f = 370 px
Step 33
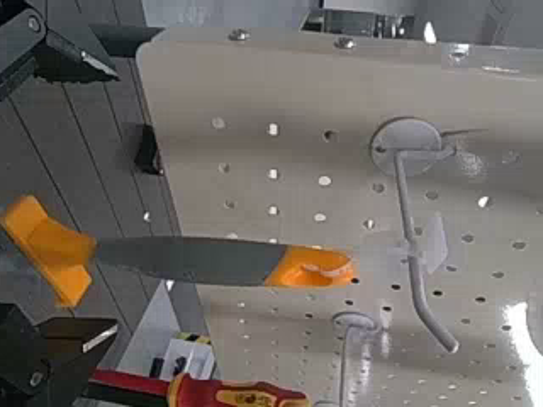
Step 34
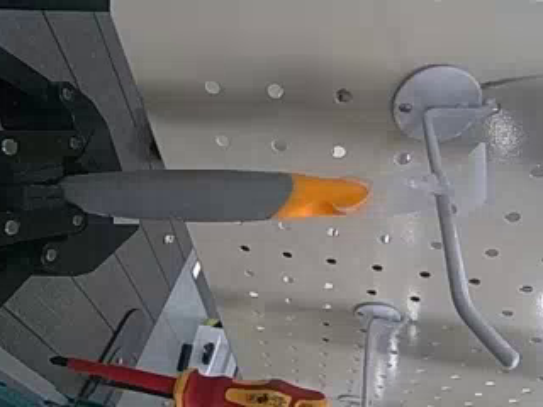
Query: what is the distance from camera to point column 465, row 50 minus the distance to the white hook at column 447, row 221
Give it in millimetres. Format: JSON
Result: {"estimate_mm": 24}
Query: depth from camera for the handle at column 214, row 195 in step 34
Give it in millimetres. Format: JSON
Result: {"estimate_mm": 107}
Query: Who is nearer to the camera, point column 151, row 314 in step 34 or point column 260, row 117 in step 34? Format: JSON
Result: {"estimate": "point column 260, row 117 in step 34"}
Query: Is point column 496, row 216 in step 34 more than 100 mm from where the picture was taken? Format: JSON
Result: {"estimate": true}
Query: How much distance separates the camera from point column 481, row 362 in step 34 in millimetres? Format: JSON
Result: {"estimate_mm": 283}
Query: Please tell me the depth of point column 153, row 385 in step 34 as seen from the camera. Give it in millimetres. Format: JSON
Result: {"estimate_mm": 249}
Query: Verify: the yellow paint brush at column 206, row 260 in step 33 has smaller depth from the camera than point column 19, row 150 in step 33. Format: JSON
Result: {"estimate": true}
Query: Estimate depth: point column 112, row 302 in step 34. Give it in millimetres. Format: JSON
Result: {"estimate_mm": 630}
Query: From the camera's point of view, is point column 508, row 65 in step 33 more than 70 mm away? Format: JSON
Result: {"estimate": true}
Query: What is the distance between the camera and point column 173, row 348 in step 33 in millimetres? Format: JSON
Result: {"estimate_mm": 2834}
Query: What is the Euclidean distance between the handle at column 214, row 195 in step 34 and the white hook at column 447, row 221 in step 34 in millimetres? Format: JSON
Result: {"estimate_mm": 68}
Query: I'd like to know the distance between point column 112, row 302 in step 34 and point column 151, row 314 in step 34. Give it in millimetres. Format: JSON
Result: {"estimate_mm": 150}
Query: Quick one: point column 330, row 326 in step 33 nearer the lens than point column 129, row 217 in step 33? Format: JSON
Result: {"estimate": true}
